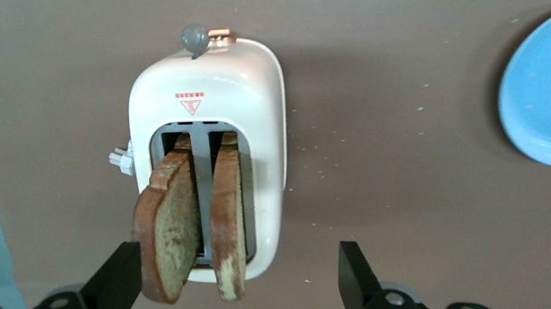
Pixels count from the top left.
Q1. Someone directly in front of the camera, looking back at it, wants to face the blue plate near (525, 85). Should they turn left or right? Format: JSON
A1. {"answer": "left"}

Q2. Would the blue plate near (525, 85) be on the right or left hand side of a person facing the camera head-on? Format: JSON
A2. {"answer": "left"}

